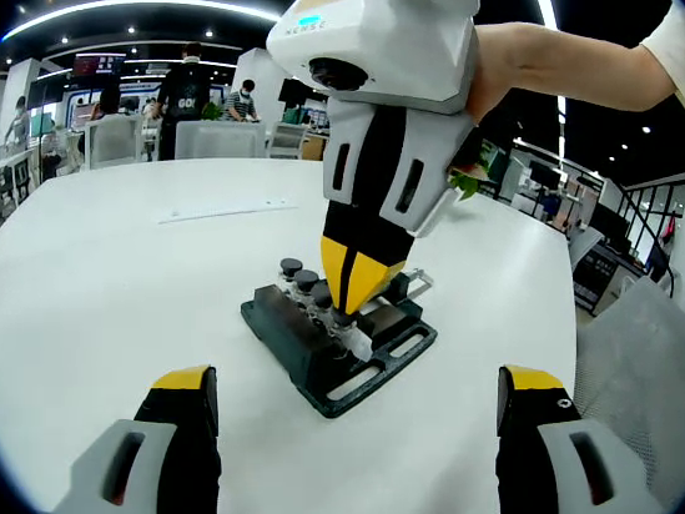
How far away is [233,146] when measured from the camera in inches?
45.42

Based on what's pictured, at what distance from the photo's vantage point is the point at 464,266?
452mm

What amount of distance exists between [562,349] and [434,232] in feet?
1.323

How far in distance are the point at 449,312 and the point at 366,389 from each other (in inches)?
6.92

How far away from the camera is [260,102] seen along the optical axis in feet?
14.939

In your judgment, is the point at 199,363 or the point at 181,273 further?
the point at 181,273

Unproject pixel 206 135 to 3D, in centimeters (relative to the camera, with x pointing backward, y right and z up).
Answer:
(-104.5, -65.9, 58.2)

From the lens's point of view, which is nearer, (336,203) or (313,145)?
(336,203)

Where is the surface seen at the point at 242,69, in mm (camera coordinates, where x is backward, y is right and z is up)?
(-4289, -2191, 4020)

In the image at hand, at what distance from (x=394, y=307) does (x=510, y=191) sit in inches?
197.24

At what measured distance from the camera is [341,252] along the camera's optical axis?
16.2 cm

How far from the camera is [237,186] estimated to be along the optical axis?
623mm

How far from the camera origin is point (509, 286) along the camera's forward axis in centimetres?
41.5

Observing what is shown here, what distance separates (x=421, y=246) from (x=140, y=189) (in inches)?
27.24

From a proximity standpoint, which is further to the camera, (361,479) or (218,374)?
(218,374)

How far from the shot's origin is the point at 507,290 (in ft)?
1.306

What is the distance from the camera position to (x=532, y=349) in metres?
0.257

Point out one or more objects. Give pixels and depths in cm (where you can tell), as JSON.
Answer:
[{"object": "table", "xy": [94, 278]}, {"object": "vise", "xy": [300, 337], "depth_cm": 17.5}]
